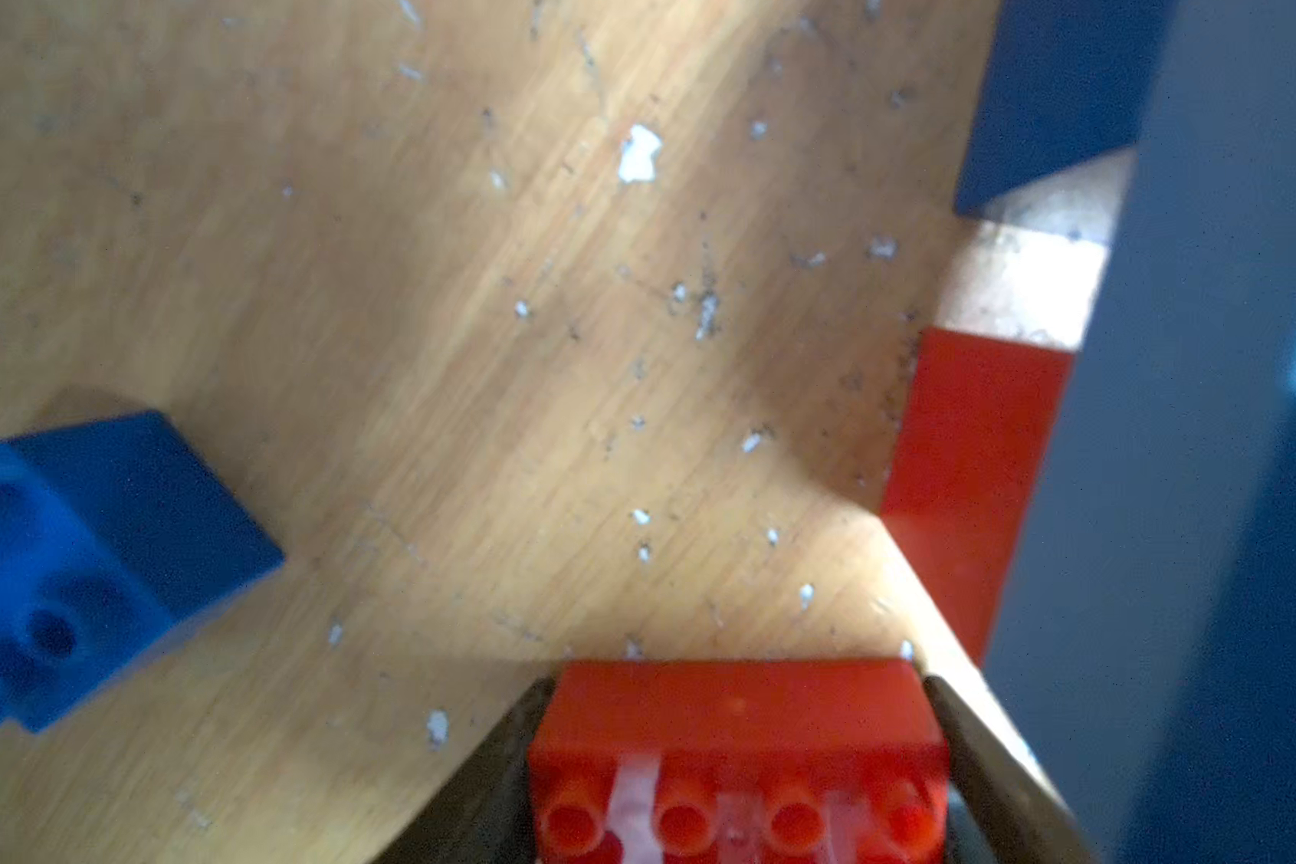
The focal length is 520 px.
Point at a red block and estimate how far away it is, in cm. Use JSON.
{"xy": [707, 763], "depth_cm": 7.5}
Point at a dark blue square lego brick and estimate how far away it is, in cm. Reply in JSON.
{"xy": [119, 543], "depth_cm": 7.1}
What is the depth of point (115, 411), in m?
0.083
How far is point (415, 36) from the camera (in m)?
0.074
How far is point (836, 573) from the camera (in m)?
0.090
